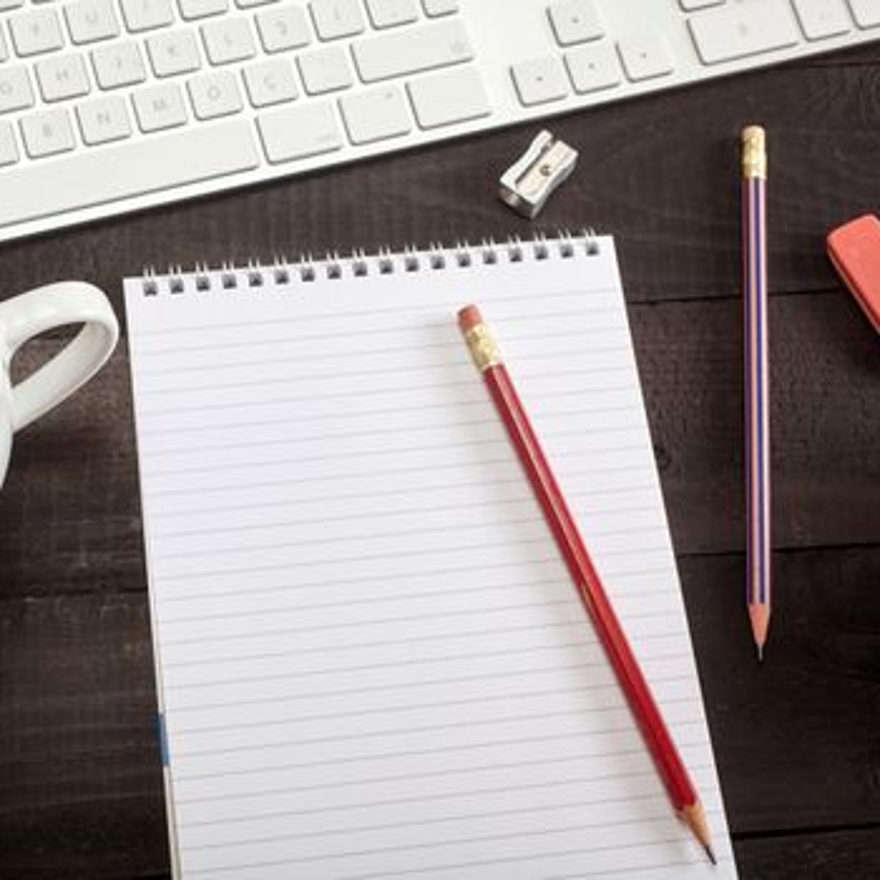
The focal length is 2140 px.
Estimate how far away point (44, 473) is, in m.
0.655
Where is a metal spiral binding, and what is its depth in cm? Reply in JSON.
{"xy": [368, 265], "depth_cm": 67.0}
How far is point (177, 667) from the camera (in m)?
0.630
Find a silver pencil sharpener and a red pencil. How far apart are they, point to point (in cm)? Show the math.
Silver pencil sharpener: pixel (536, 174), depth ≈ 67.9 cm
Red pencil: pixel (584, 579), depth ≈ 63.3 cm
Difference in the image plane ≈ 12.6 cm
Depth difference = 67.9 - 63.3 = 4.6 cm
Total distance = √(difference in the image plane² + depth difference²) = √(12.6² + 4.6²) = 13.4 cm
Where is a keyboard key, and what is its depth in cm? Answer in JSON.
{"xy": [89, 179], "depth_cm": 66.6}
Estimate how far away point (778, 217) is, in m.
0.689
